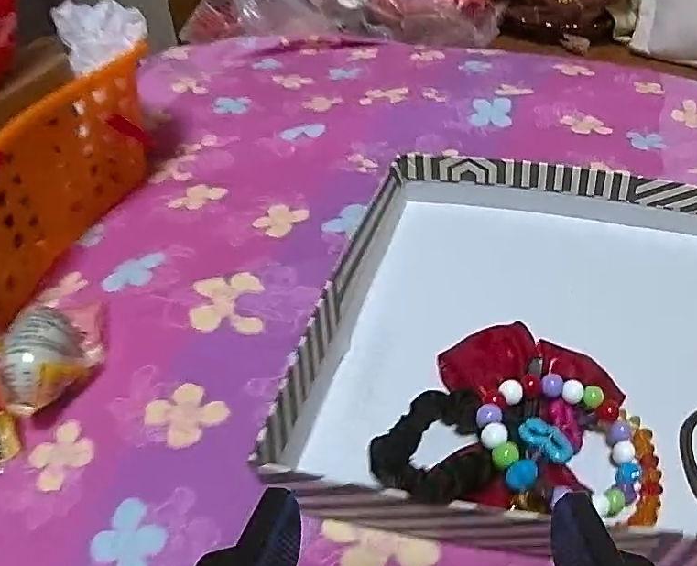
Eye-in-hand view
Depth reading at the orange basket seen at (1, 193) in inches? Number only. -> 12.9
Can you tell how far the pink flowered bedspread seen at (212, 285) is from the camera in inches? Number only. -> 12.5
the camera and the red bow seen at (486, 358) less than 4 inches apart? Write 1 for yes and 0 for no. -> 0
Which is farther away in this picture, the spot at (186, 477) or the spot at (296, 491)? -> spot at (186, 477)
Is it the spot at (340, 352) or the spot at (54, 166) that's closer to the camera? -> spot at (340, 352)
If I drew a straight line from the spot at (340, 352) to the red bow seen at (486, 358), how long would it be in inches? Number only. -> 2.8
